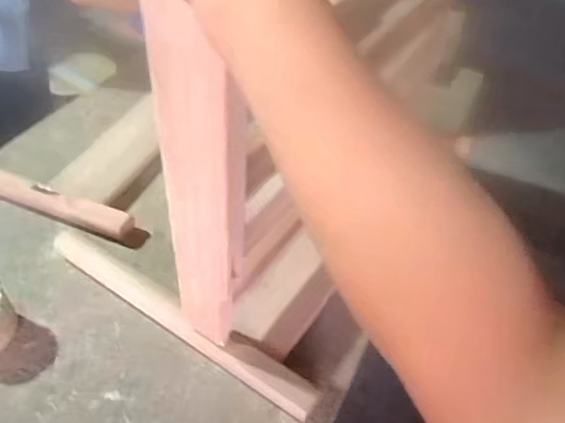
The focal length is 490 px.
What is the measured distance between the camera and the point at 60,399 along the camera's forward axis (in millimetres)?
615

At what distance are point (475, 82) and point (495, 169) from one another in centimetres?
93.1

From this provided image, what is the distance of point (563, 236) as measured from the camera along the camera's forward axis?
1.868 meters

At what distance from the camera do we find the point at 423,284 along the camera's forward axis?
22.3 centimetres

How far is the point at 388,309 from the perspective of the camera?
22.4 cm

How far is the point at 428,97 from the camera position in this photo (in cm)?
116.8

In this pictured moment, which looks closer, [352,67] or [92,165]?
[352,67]

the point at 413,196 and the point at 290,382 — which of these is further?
the point at 290,382

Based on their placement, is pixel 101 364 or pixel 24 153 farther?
pixel 24 153

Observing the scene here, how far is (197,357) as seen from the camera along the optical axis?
674 millimetres

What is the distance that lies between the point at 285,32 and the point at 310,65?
0.066 ft

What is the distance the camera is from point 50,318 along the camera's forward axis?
70.1cm

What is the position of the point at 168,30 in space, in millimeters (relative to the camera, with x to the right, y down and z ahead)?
(-80, -128, 339)

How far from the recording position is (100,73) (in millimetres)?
1781

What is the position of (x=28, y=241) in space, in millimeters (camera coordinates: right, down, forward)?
(-426, 50, 795)

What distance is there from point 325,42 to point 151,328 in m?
0.574

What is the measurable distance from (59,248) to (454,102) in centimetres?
91.4

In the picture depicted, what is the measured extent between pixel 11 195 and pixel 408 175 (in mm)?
817

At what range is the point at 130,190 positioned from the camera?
91.4 cm

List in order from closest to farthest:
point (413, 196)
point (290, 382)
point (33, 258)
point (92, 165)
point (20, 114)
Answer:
point (413, 196) < point (290, 382) < point (33, 258) < point (92, 165) < point (20, 114)

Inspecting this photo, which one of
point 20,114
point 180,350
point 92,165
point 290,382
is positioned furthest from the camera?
point 20,114

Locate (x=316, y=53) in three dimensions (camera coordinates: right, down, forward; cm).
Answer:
(1.6, -7.4, 23.0)

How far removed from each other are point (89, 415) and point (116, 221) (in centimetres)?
30.7
